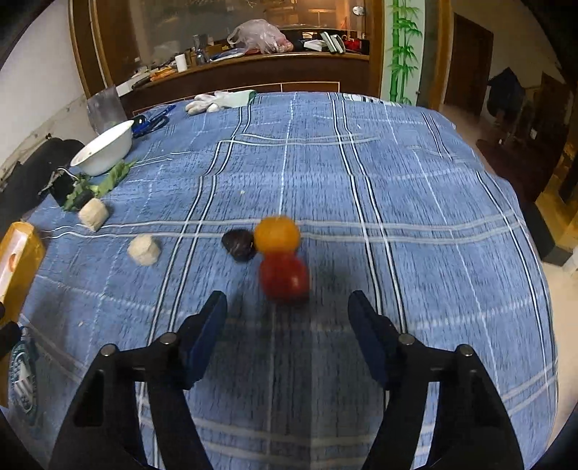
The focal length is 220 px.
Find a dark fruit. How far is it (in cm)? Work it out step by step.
Pixel: (237, 242)
Endpoints: (235, 229), (241, 262)
Size in pixels = √((241 - 235)² + (262 - 229)²) = 34 px
True size ≈ 2.2 cm
Distance from the camera = focal length × true size / size in pixels = 220 × 2.2 / 34 = 14.2 cm
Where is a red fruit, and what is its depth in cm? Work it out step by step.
Pixel: (284, 276)
Endpoints: (284, 252), (284, 302)
Size in pixels = 302 - 252 = 50 px
True size ≈ 2.7 cm
Distance from the camera = focal length × true size / size in pixels = 220 × 2.7 / 50 = 11.9 cm
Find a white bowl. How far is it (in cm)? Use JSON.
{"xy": [111, 145], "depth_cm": 24.0}
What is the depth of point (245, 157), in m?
0.232
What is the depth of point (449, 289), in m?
0.119
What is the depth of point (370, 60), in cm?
48.2
